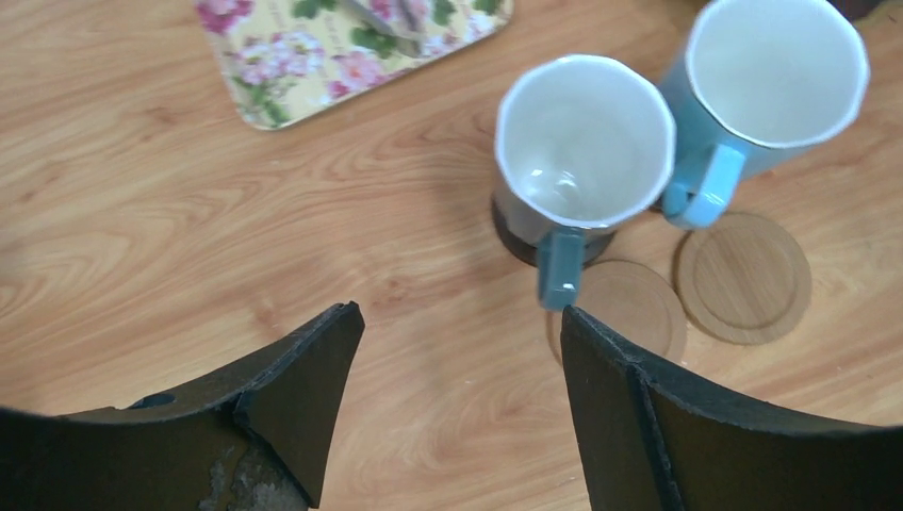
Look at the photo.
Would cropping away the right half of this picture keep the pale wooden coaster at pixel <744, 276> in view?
No.
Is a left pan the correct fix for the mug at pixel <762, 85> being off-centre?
No.
